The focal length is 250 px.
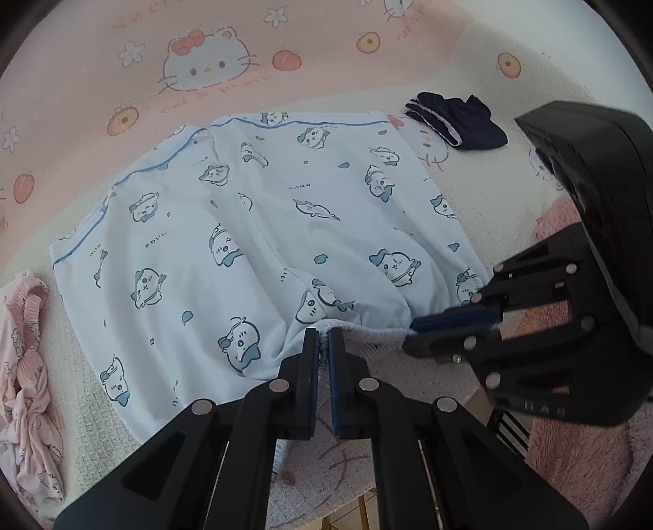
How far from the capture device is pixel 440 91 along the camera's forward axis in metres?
0.41

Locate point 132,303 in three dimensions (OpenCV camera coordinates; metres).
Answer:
(-0.143, 0.025, 0.149)

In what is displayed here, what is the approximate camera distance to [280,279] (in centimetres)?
16.7

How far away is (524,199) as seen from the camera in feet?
0.91

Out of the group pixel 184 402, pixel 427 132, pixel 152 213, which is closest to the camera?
pixel 184 402

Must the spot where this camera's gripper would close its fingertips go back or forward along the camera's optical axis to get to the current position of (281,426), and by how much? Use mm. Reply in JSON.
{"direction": "back", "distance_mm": 62}

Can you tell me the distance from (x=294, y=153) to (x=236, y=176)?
77mm

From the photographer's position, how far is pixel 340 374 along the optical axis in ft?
0.29

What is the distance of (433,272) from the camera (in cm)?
18.2

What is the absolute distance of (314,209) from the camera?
208 millimetres

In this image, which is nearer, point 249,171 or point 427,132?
point 249,171

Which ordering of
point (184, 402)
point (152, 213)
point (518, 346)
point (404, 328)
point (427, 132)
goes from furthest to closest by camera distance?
1. point (427, 132)
2. point (152, 213)
3. point (404, 328)
4. point (184, 402)
5. point (518, 346)

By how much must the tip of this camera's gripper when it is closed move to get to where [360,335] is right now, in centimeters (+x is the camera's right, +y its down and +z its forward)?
(2.3, 0.4, 1.4)

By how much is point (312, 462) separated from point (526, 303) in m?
0.16

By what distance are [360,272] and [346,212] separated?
69 millimetres

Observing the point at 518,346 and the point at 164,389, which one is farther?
the point at 164,389

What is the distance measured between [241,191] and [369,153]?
0.503ft

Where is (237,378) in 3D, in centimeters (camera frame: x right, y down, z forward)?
(-4.9, 6.3, 13.0)

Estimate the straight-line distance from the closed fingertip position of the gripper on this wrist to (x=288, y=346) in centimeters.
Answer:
2.2

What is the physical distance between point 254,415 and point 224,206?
0.18 metres

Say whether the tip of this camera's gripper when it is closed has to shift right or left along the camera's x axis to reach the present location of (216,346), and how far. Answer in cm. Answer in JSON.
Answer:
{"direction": "left", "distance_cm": 6.5}

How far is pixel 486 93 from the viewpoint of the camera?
0.36 metres

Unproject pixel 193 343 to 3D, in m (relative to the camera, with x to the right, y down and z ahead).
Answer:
(-0.080, 0.045, 0.138)

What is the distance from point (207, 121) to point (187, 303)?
0.980 ft

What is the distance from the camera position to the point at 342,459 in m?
0.13

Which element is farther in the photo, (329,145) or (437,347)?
(329,145)

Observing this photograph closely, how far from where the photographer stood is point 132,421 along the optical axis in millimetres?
106
